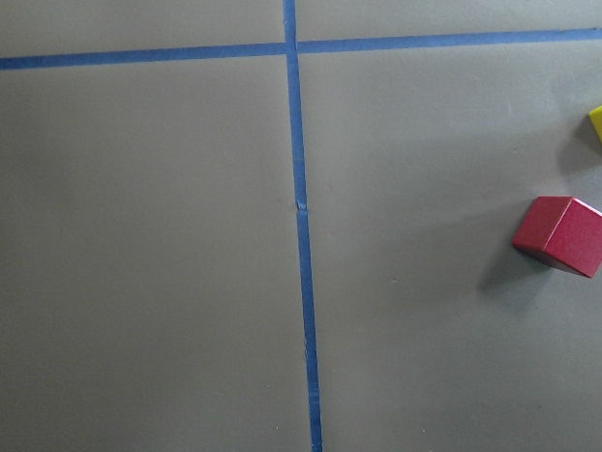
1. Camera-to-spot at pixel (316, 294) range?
0.393 meters
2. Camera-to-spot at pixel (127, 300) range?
0.385 meters
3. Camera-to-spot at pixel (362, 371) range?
0.398 meters
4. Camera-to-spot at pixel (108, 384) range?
0.389 meters
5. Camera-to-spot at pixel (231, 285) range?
0.389 meters
